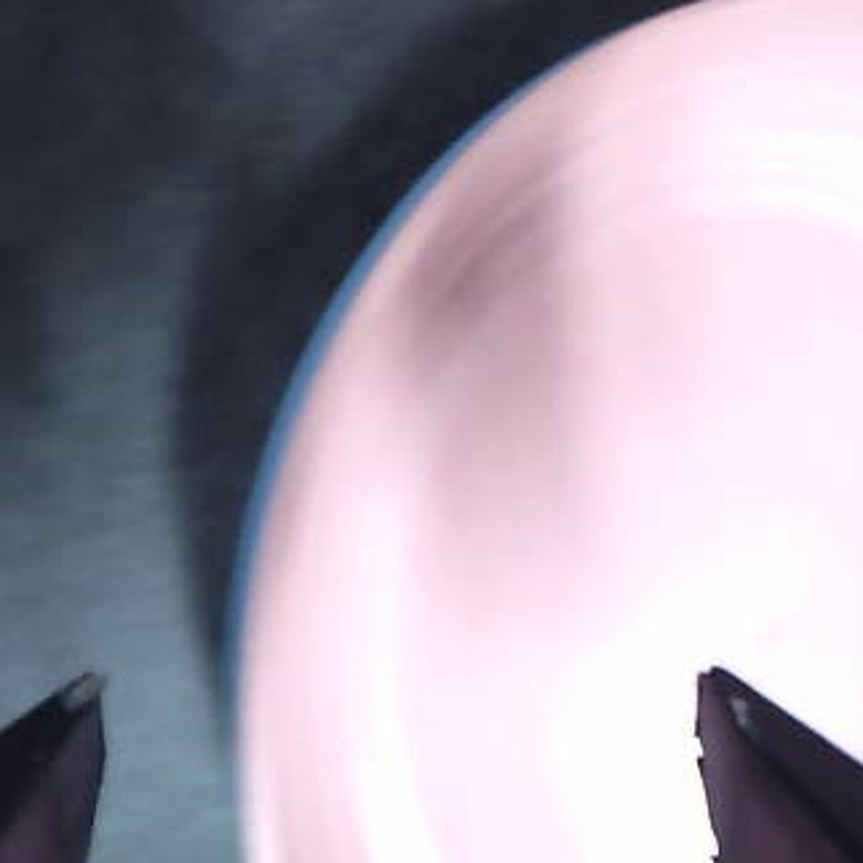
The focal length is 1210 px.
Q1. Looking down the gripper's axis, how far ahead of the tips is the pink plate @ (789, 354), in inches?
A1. 3.8

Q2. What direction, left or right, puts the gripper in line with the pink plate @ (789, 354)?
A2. right

